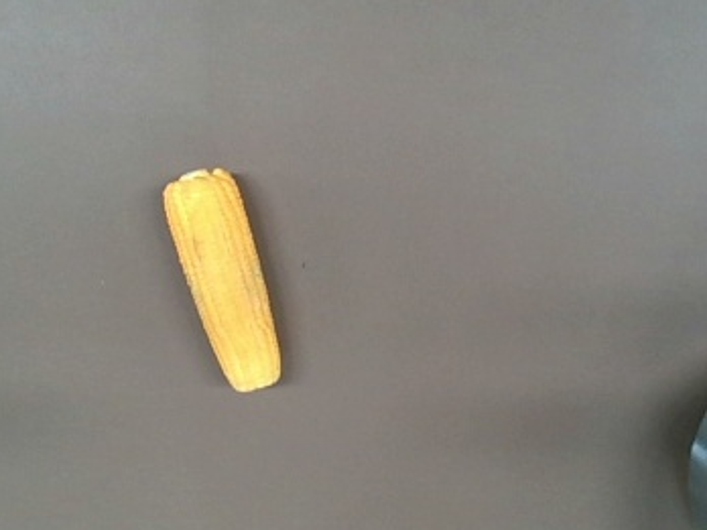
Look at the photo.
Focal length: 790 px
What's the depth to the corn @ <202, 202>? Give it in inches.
About 20.3 inches
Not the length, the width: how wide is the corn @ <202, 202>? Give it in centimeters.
About 4.9 centimeters
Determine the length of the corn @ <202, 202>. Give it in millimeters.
About 155 millimeters
